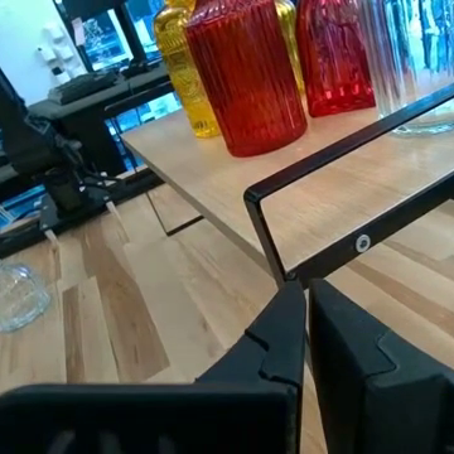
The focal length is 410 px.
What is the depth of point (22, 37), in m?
2.504
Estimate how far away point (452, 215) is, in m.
0.406
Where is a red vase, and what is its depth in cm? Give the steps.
Position in the image: (236, 42)
Opposite edges: (203, 84), (290, 60)
Size in pixels = √((290 − 203)² + (84 − 60)²) = 90 px
Real size ≈ 5.9 cm
Distance = focal length × real size / size in pixels = 410 × 5.9 / 90 = 26.9 cm
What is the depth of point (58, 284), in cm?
53.2
